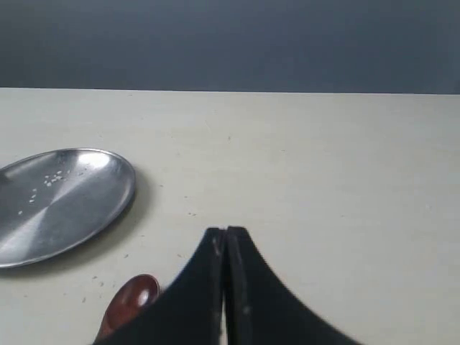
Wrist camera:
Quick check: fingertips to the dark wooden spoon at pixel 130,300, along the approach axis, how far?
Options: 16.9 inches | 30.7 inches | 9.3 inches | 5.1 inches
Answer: 5.1 inches
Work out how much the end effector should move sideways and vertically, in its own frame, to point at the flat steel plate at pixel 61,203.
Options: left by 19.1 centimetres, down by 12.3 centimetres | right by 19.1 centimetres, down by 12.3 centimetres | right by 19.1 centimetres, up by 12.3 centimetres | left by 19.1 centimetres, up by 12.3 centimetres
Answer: left by 19.1 centimetres, down by 12.3 centimetres
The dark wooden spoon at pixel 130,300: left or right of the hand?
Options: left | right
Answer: left
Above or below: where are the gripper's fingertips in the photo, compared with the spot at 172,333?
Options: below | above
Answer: above
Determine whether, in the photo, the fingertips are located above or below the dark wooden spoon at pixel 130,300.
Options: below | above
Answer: above
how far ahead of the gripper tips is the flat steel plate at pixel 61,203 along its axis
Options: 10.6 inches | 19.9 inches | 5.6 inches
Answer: 10.6 inches
